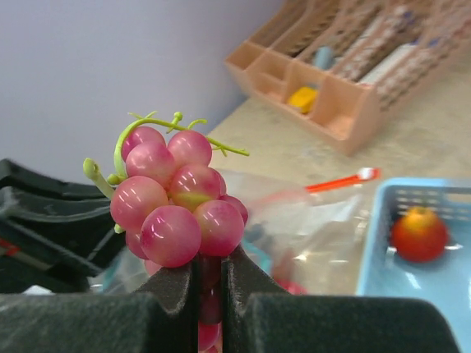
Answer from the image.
What does the red-orange fruit measure across, in centimeters?
5.9

Please give distance of the red-orange fruit at x=419, y=234 from the blue basket at x=446, y=198. Report lengths in centimeters.
5.5

